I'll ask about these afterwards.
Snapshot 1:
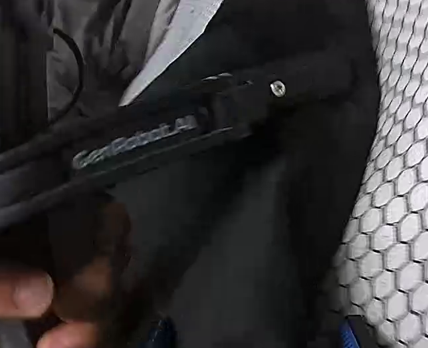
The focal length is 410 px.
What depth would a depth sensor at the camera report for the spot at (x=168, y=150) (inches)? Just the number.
4.2
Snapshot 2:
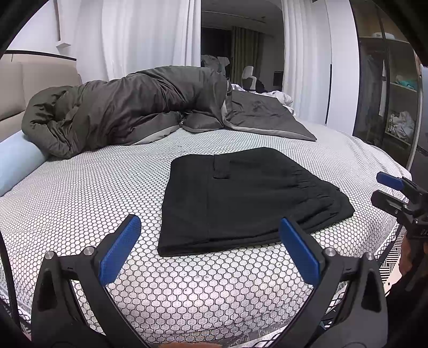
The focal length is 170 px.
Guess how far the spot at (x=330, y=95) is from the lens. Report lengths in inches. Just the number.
73.9
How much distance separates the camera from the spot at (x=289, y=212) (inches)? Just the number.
10.1
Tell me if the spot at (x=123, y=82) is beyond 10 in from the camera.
Yes
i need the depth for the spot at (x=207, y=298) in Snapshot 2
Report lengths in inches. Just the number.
6.2
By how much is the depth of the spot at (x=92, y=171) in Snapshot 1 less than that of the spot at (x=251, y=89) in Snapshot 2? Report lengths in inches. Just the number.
110.4
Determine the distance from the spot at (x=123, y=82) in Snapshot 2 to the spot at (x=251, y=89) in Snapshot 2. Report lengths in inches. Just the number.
110.4
